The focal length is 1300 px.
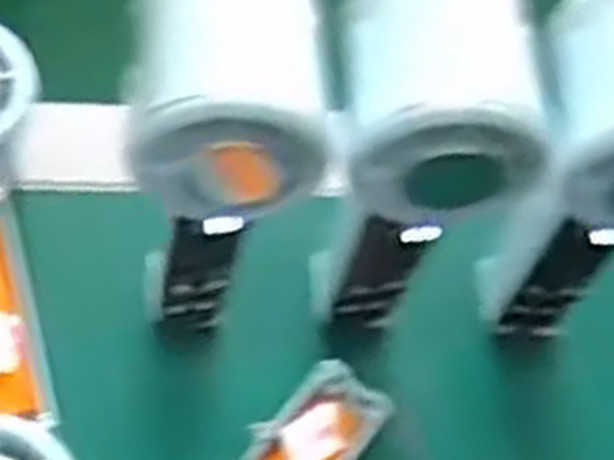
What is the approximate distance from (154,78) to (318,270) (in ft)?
0.48

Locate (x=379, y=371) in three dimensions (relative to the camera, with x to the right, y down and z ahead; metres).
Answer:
(0.026, 0.051, 0.475)

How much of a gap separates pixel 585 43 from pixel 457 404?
0.14m

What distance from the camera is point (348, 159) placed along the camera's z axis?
0.37 m

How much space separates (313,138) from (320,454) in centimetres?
11.3

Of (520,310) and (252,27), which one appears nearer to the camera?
(252,27)

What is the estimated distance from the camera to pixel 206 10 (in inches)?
14.34

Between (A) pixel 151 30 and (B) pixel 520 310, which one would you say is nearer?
(A) pixel 151 30

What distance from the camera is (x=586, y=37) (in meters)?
0.40

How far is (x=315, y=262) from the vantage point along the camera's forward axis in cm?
48.9

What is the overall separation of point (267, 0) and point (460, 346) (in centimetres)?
16.5

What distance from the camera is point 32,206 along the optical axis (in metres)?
0.49

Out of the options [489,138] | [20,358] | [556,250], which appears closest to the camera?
[489,138]

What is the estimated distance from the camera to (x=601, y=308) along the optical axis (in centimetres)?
49.4

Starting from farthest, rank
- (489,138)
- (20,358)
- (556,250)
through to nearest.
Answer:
(556,250) > (20,358) > (489,138)

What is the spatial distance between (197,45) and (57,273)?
16.1cm

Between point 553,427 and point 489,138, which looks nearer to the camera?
point 489,138

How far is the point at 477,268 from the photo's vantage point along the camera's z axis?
0.50 meters

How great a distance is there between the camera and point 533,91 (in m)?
0.38

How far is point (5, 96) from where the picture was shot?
440mm

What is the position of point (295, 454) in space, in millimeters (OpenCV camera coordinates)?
(-4, 72, 419)

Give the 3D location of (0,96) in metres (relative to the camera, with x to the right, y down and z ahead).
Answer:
(-0.105, -0.046, 0.440)

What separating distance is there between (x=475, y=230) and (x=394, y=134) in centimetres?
15.0
